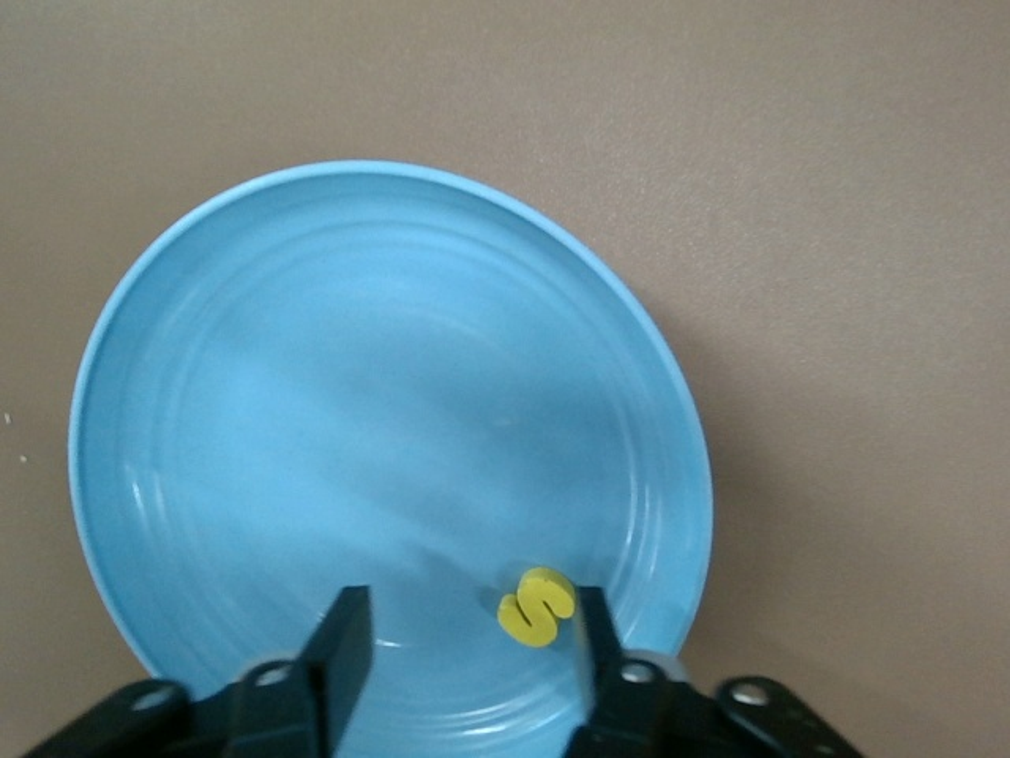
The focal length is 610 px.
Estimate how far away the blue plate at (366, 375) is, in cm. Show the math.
Real size: about 19.4 cm
Edge pixels: (70, 459), (706, 459)
Size in the image = 706 - 70 = 636 px
Depth = focal length * real size / size in the image = 610 * 19.4 / 636 = 18.6 cm
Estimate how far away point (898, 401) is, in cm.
17.7
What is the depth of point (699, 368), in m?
0.184
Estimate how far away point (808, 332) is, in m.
0.178
